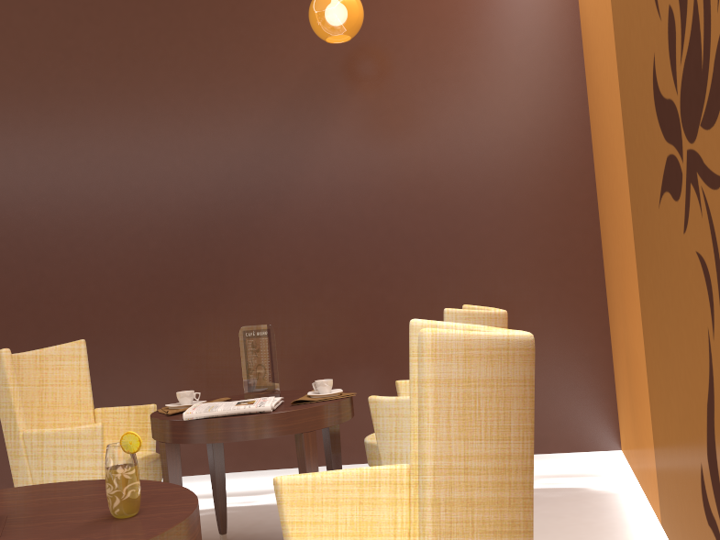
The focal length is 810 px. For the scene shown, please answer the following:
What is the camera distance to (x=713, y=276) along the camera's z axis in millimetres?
1829

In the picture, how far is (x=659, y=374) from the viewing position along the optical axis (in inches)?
111

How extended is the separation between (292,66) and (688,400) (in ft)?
11.3

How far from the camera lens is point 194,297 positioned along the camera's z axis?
504 cm

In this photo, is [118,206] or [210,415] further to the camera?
[118,206]

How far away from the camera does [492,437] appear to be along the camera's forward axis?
132 centimetres

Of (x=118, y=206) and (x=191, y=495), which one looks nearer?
(x=191, y=495)

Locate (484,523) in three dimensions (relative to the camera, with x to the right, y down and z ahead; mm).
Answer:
(203, 413, 1316)

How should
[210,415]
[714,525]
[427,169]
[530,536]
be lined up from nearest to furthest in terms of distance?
[530,536] → [714,525] → [210,415] → [427,169]

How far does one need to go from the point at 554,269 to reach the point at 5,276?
11.0ft

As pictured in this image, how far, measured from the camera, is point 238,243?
5.03 m

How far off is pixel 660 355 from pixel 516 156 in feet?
7.39

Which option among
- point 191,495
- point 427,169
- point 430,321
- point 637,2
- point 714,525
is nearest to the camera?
point 191,495

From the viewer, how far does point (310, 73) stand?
501 centimetres

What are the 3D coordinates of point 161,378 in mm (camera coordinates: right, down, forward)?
(-1232, 673, 5027)

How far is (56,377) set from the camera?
3.86m

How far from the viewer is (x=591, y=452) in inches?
187

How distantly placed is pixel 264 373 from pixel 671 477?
5.55ft

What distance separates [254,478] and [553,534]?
2.19m

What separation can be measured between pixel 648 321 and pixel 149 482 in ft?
6.20

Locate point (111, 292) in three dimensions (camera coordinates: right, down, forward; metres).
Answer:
(-1.55, 0.14, 5.05)

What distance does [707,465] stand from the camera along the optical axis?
6.86 ft

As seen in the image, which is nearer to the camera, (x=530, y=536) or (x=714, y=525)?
(x=530, y=536)
